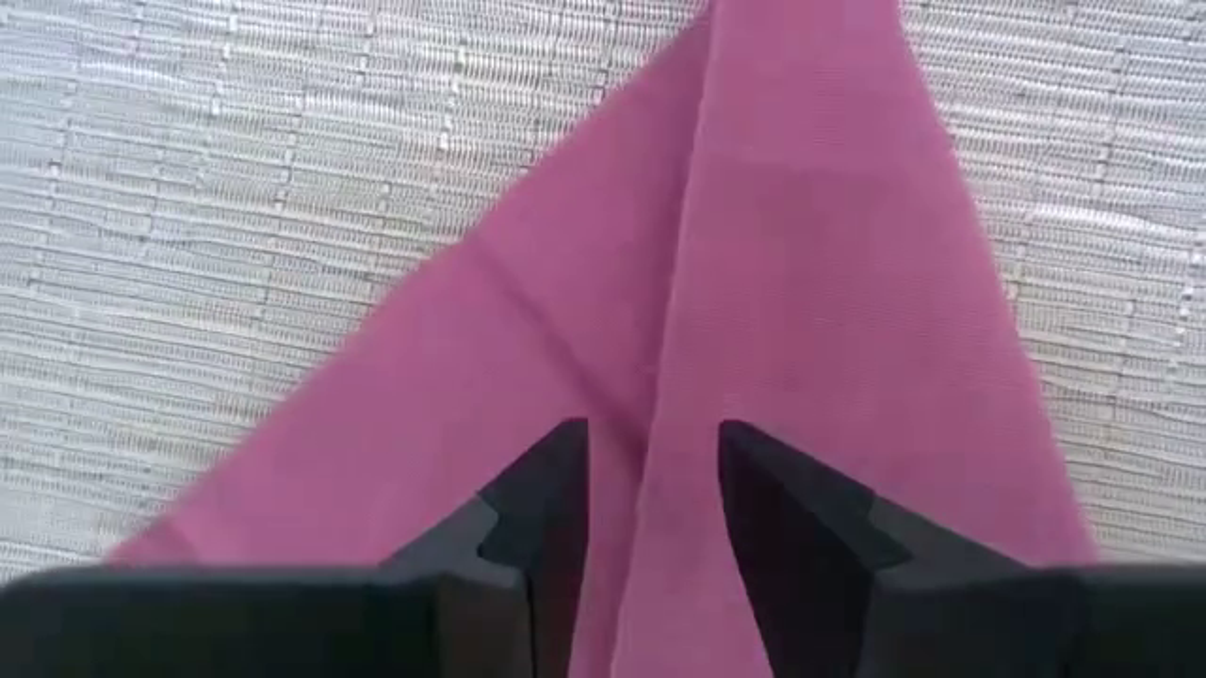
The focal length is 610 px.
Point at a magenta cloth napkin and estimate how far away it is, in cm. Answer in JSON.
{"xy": [726, 266], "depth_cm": 13.3}
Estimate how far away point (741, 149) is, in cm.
13.4
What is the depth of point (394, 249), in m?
0.137
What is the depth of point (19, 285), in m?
0.141
